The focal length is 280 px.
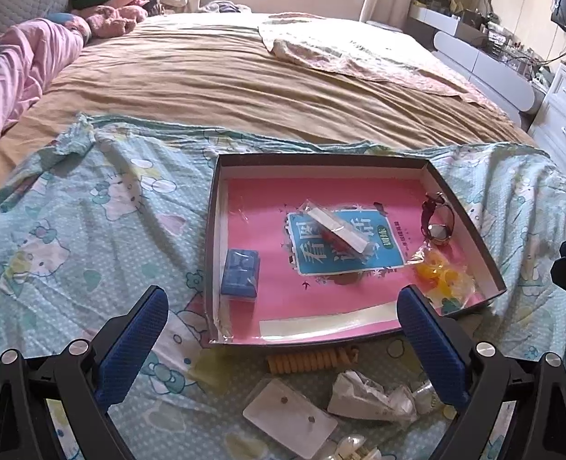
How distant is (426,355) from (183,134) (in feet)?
1.430

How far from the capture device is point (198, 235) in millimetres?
290

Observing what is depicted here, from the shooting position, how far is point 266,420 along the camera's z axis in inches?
6.88

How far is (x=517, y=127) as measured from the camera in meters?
0.649

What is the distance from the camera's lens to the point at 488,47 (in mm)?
1394

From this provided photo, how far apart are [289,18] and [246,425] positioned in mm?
1558

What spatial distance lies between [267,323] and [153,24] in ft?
4.879

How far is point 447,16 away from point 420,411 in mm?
2484

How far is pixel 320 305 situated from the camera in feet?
0.830

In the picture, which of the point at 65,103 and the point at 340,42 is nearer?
the point at 65,103

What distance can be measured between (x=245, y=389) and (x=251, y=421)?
0.029 metres

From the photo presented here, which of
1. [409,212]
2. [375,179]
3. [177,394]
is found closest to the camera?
[177,394]

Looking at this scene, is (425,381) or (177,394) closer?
(177,394)

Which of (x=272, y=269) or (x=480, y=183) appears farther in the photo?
(x=480, y=183)

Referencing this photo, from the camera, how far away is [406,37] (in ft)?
4.066

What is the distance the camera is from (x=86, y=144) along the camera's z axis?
36.2cm

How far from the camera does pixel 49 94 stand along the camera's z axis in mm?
509

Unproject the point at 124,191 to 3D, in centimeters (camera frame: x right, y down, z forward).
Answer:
(-20.4, -4.6, 32.0)

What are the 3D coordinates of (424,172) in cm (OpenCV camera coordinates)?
(21.1, -8.3, 37.8)

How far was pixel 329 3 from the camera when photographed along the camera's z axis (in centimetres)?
199.6

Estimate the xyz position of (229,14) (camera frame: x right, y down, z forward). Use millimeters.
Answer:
(-289, -1144, 1170)

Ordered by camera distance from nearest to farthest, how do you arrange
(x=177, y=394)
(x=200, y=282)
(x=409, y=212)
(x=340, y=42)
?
(x=177, y=394)
(x=200, y=282)
(x=409, y=212)
(x=340, y=42)

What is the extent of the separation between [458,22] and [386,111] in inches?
73.71
